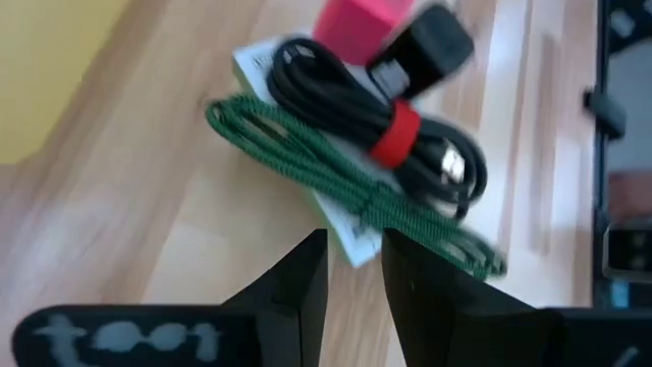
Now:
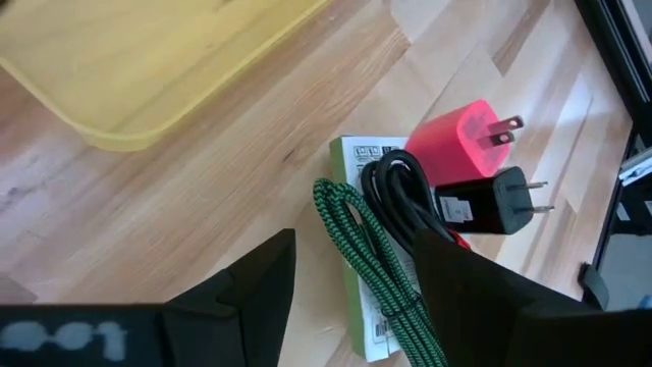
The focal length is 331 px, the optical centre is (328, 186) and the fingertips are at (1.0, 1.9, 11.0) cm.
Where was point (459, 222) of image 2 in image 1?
[401, 90]
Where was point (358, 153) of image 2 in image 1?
[258, 64]
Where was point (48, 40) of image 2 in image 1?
out of view
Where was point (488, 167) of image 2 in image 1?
[397, 14]
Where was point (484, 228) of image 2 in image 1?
[425, 84]
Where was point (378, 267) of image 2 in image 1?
[326, 172]
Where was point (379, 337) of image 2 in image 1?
[360, 240]
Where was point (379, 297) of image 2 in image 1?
[340, 200]
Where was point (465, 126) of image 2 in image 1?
out of view
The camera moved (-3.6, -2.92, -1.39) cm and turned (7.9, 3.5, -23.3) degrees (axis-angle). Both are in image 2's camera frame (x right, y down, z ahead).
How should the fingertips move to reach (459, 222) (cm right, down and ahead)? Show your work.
Same point in image 1: (401, 90)
Lens distortion: small
Corrected for the turn = (401, 90) rotated by (-7.9, -3.5, 23.3) degrees = (401, 169)
Shift in x = 401 - 459 = -58 px
Pixels from centre = 401 - 328 = 73 px
Depth = (focal length * move right - pixels from centre * move ahead) / shift = (331 * (-3.6) - 73 * (-1.39)) / (-58) = (-1191.6 - (-101.47)) / (-58) = -1090.13 / (-58) = 18.8 cm
Right of the camera = (x - centre x) * depth / focal length = (459 - 328) * 18.8 / 331 = 7.4 cm
Down from the camera = (y - centre y) * depth / focal length = (222 - 186) * 18.8 / 331 = 2.0 cm
Offset = (right, down, depth) - fingertips = (7.4, 2.0, 18.8) - (1.0, 1.9, 11.0) = (6.4, 0.1, 7.8) cm
Between the fingers? no
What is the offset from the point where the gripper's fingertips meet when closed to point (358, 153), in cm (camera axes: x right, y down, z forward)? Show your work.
Same point in image 1: (258, 64)
Lens distortion: small
Corrected for the turn = (258, 64) rotated by (-7.9, -3.5, 23.3) degrees = (284, 91)
Shift in x = 284 - 358 = -74 px
Pixels from centre = 284 - 328 = -44 px
Depth = (focal length * move right - pixels from centre * move ahead) / shift = (331 * (-3.6) - (-44) * (-1.39)) / (-74) = (-1191.6 - 61.16) / (-74) = -1252.76 / (-74) = 16.9 cm
Right of the camera = (x - centre x) * depth / focal length = (358 - 328) * 16.9 / 331 = 1.5 cm
Down from the camera = (y - centre y) * depth / focal length = (153 - 186) * 16.9 / 331 = -1.7 cm
Offset = (right, down, depth) - fingertips = (1.5, -1.7, 16.9) - (1.0, 1.9, 11.0) = (0.5, -3.6, 5.9) cm
Between the fingers? no
